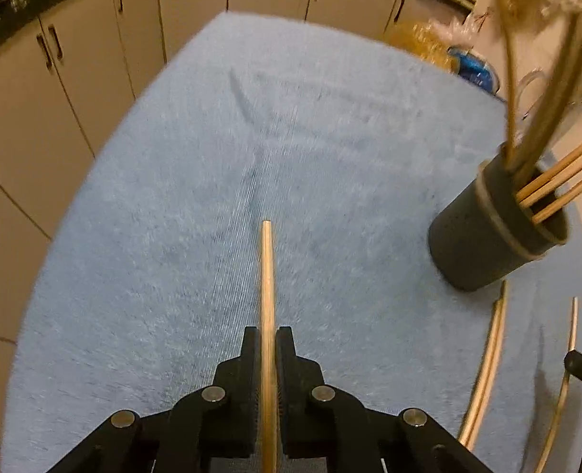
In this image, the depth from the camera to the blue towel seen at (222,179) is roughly 216 millimetres.
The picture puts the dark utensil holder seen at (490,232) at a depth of 160 millimetres.
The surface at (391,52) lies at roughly 405 millimetres from the camera.
